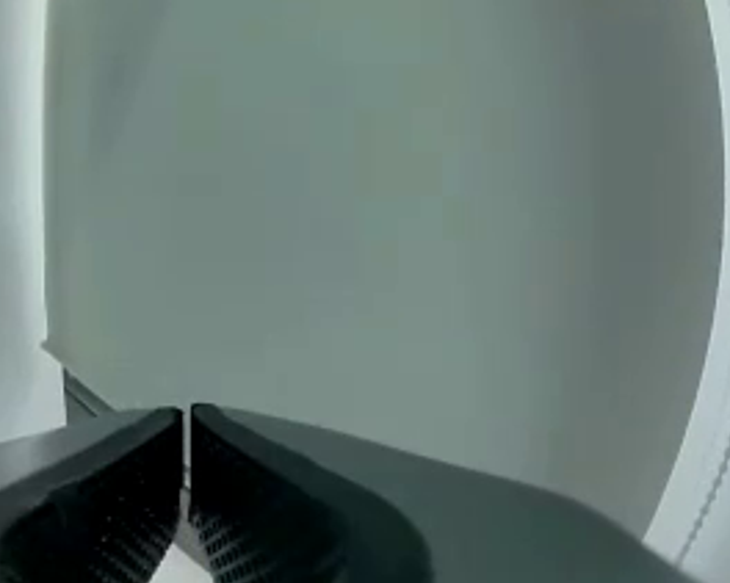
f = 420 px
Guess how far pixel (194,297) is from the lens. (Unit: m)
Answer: about 0.396 m
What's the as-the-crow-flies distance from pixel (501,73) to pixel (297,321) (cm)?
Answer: about 22.8 cm
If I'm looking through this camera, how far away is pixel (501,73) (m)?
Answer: about 0.240 m
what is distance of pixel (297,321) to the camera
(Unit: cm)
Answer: about 34.4 cm
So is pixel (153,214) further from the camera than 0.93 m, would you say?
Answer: nope
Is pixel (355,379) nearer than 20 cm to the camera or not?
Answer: nope
